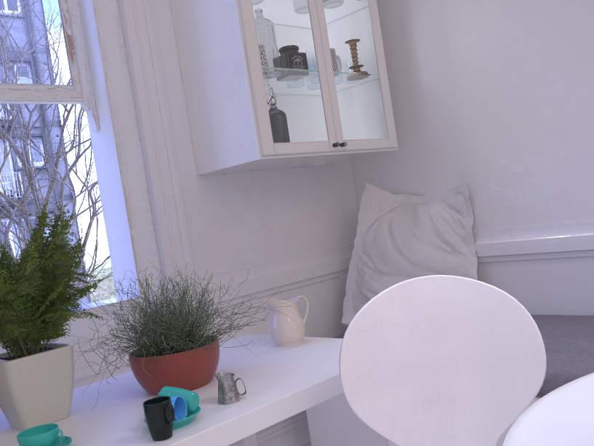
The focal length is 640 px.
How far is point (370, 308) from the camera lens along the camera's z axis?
55.6 inches

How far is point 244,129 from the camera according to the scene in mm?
2347

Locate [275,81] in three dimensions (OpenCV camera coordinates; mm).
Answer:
(-77, -519, 2386)

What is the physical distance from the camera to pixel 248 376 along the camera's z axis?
1699mm

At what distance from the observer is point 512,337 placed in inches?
54.4

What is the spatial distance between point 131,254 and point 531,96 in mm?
1664

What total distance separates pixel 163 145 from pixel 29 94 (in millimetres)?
494

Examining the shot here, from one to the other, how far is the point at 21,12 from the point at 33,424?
4.93 ft

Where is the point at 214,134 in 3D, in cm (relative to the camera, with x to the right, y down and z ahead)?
(-32, -34, 248)

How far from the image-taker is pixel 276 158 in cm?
237

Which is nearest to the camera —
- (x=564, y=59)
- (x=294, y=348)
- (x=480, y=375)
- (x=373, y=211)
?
(x=480, y=375)

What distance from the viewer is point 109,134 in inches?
95.1

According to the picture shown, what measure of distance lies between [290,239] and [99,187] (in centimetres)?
86

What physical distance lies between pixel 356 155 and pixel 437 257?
1.86 ft

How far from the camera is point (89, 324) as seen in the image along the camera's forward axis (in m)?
2.25

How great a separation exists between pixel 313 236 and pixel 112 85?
1.12m

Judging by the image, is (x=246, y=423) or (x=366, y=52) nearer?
(x=246, y=423)

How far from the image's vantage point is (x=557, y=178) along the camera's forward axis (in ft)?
8.21

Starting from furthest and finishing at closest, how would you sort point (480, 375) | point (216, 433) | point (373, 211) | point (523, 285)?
point (373, 211), point (523, 285), point (480, 375), point (216, 433)

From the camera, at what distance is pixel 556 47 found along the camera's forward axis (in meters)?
2.45

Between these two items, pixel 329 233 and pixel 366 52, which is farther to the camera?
pixel 329 233

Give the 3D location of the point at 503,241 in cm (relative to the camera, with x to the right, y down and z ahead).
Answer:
(86, 8, 268)

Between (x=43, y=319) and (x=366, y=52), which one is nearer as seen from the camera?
(x=43, y=319)
